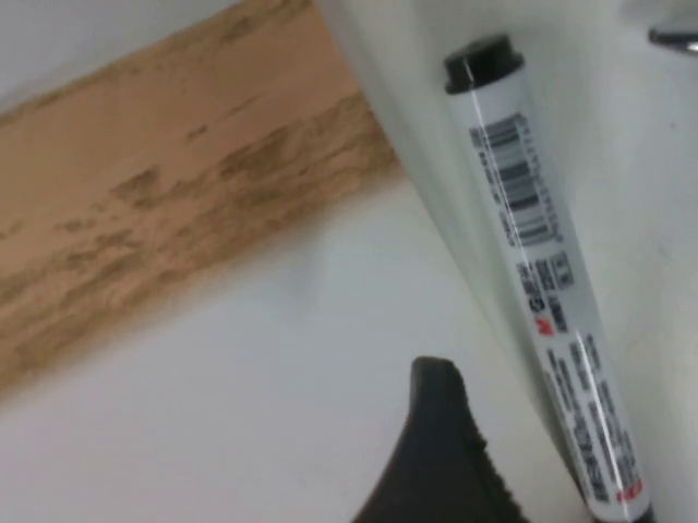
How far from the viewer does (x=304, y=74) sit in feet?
0.399

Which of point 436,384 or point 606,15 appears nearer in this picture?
point 436,384

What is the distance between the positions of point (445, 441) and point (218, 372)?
3.61 inches

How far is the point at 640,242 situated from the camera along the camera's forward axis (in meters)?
0.144

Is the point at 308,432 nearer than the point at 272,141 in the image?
No

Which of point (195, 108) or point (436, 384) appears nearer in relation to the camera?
point (436, 384)

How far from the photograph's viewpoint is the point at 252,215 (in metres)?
0.131

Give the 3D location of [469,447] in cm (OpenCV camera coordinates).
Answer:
(1.2, 1.6, 6.0)

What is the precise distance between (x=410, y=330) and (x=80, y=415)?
0.244ft

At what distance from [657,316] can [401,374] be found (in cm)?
5.9

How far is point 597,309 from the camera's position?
13.8 cm

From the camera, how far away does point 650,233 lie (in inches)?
5.66

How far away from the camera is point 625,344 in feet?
0.501

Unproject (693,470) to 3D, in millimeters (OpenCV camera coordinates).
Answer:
(88, 50, 166)

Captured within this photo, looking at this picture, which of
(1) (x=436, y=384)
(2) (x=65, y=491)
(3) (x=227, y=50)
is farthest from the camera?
(2) (x=65, y=491)

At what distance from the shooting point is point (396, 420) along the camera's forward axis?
73 millimetres

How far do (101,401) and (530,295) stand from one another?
9.4 centimetres

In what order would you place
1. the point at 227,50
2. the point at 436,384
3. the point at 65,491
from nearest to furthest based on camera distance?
the point at 436,384 → the point at 227,50 → the point at 65,491

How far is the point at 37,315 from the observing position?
5.25 inches

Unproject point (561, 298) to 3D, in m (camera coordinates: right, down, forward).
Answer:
(0.044, 0.006, 0.134)

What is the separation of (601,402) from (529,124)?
0.062 metres

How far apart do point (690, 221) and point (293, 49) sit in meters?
0.092

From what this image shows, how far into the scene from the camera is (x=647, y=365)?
15.5cm
